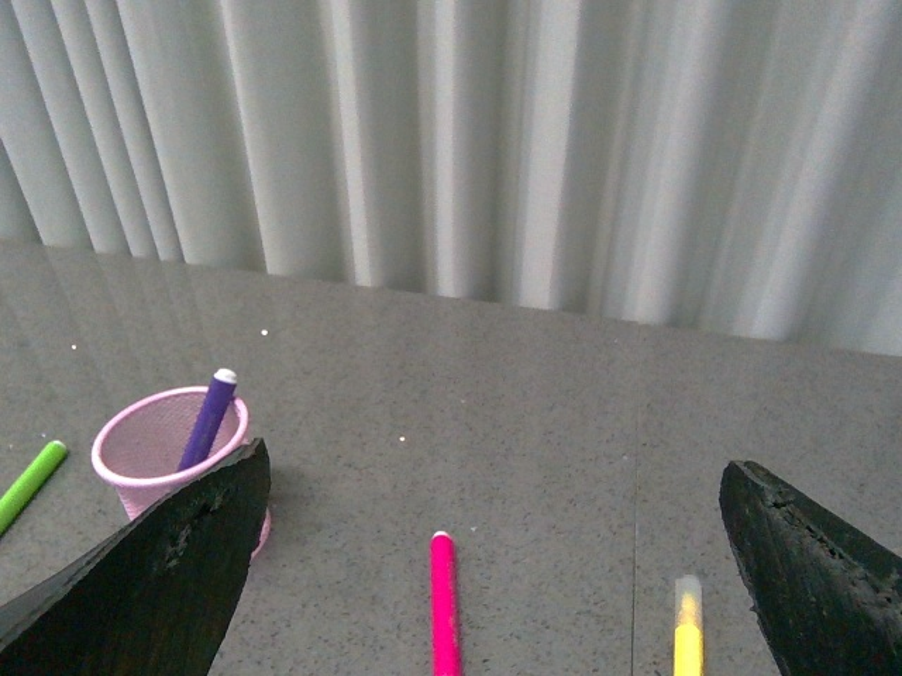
Q1. After mirroring the image top-to-bottom, is the cup near (136,451) on the left or right side?
A) right
B) left
A1. B

Q2. Is the yellow marker near (687,637) the wrong answer to 'which is more to the right in this image, the yellow marker near (687,637) or the cup near (136,451)?'
A) yes
B) no
A2. B

Q3. To move the view from the yellow marker near (687,637) over to the purple pen near (220,390), should the camera pan left or right?
A) right
B) left
A3. B

Q4. If a caption for this image read 'the purple pen near (220,390) is on the right, the pink pen near (446,648) is on the left', would the caption contain an error?
A) yes
B) no
A4. A

